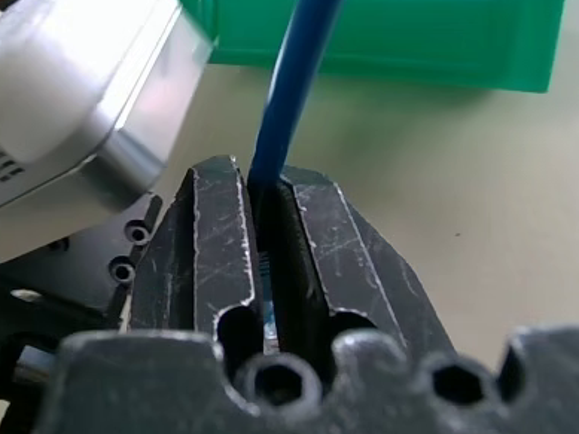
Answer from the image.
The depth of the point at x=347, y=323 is 6.7 cm.
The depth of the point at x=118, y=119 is 7.3 cm.
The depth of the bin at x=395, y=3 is 17.9 cm.
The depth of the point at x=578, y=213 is 18.2 cm.
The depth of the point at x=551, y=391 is 5.1 cm.
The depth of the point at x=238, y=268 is 7.0 cm.
